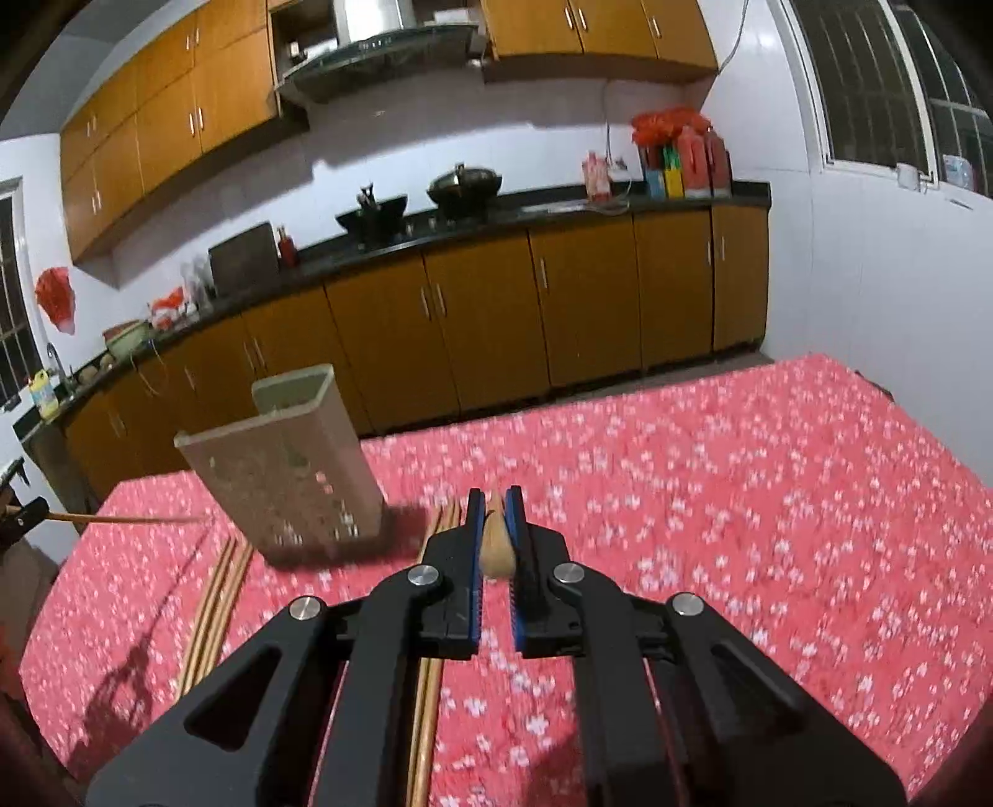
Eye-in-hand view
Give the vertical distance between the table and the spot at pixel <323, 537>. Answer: ~2.9 centimeters
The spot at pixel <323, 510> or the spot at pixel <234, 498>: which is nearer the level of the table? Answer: the spot at pixel <323, 510>
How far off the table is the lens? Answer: ~22.4 centimeters
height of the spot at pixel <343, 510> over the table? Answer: ~5.3 centimeters
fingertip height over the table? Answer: ~12.9 centimeters
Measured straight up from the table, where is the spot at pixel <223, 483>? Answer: ~9.8 centimeters
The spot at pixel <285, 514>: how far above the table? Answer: ~5.9 centimeters
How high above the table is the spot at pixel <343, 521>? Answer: ~4.2 centimeters
